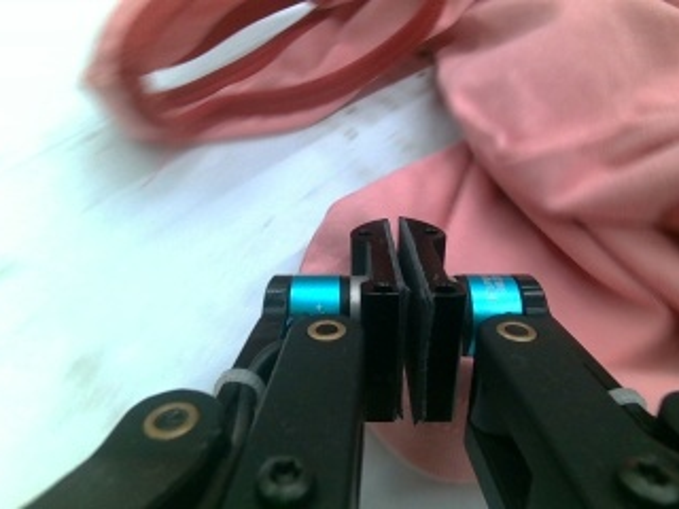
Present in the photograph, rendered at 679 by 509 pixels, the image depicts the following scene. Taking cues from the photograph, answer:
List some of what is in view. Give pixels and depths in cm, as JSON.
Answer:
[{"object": "pink cloth", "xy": [622, 136], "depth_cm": 12.2}]

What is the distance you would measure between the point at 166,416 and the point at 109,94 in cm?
13.6

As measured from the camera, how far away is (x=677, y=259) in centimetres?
11.4

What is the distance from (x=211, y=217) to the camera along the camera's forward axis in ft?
0.509

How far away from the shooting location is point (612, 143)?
12.3cm

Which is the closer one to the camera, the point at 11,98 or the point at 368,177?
the point at 368,177

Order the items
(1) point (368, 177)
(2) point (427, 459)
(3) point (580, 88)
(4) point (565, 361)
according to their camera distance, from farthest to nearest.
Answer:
1. (1) point (368, 177)
2. (3) point (580, 88)
3. (2) point (427, 459)
4. (4) point (565, 361)

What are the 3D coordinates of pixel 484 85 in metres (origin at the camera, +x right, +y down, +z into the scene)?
(0.051, -0.060, 0.161)

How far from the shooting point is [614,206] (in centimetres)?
11.7

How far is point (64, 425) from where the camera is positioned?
0.122 metres

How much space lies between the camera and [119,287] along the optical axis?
0.468ft

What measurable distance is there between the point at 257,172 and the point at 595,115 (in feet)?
0.359

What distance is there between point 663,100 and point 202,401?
14.4cm

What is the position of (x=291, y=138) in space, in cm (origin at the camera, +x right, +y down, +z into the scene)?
(-1.8, -4.3, 17.3)

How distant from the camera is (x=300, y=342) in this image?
0.073m

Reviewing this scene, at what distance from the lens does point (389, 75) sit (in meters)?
0.189

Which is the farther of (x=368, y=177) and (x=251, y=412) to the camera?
(x=368, y=177)
